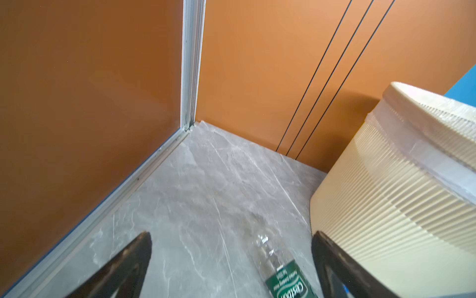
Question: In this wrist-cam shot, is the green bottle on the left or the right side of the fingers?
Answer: right

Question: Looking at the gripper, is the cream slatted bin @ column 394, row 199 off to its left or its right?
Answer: right

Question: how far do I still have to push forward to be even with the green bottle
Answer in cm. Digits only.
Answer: 9

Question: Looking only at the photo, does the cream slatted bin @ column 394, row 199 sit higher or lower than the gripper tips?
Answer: higher

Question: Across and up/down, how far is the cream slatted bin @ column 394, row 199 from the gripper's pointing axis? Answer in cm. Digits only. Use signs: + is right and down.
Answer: [+22, +8]

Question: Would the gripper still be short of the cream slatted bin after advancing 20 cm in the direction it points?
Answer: no

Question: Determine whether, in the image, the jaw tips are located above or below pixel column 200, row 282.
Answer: above

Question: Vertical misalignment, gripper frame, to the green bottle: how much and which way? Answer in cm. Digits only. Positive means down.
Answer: +20

